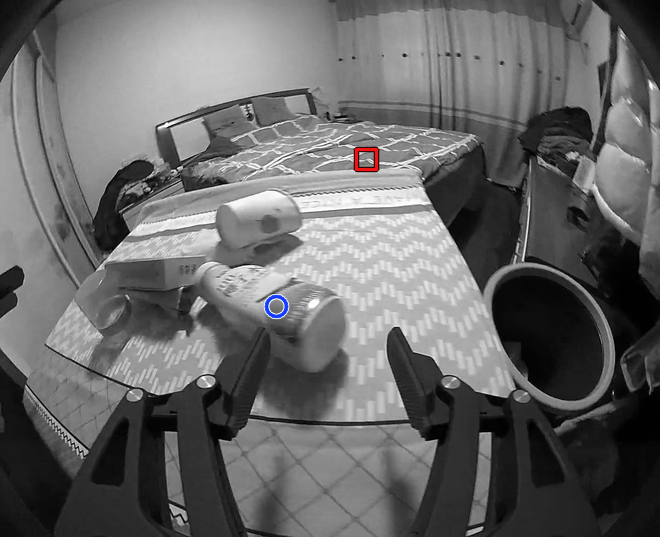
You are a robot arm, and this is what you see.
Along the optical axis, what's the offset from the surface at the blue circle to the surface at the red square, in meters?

0.975

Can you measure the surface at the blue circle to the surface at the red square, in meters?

1.144

